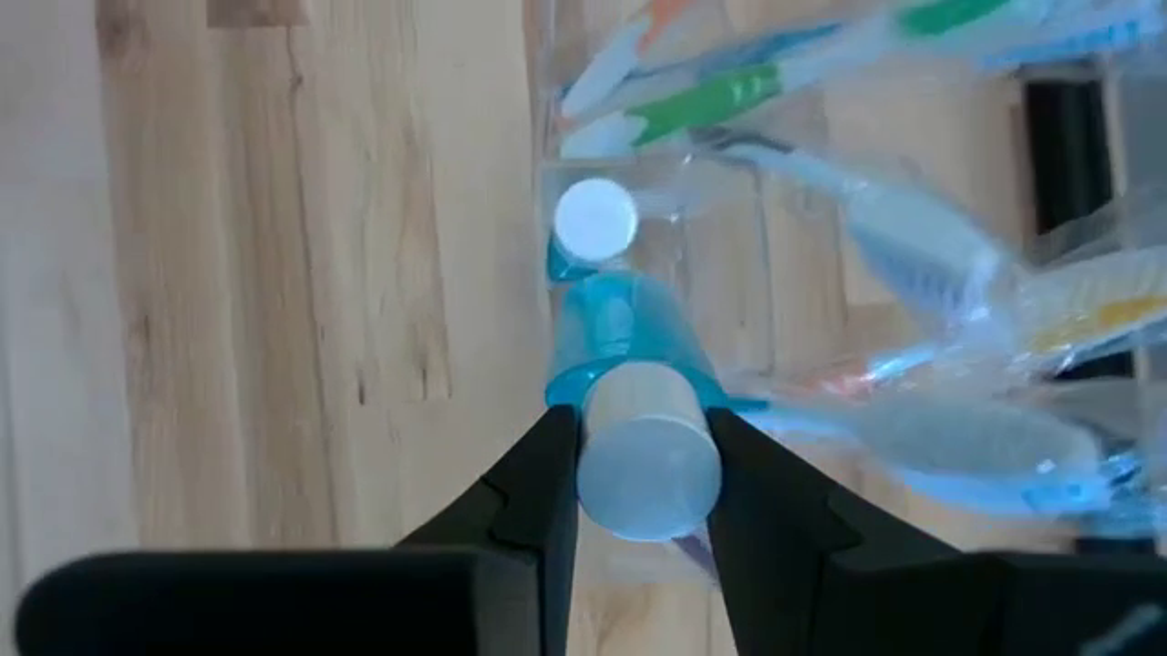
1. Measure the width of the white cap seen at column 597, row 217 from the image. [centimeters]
2.3 cm.
